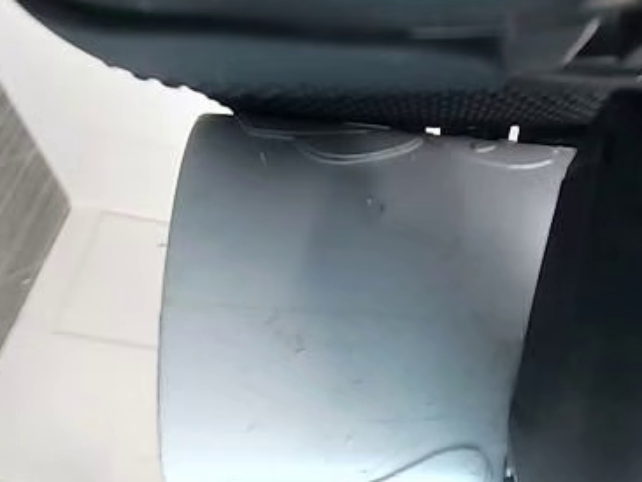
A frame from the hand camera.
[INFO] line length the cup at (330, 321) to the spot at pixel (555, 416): 33 mm
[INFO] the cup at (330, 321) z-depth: 75 mm
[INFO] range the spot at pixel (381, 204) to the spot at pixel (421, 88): 18 mm
